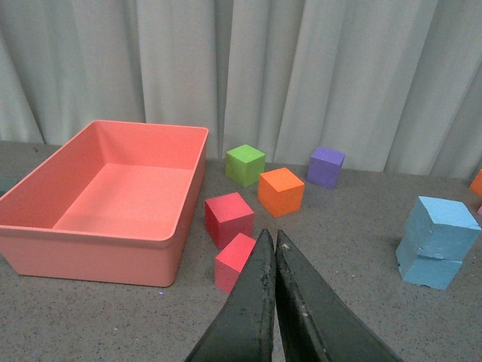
breadth of the orange cube located at 280,190 = 9.2 cm
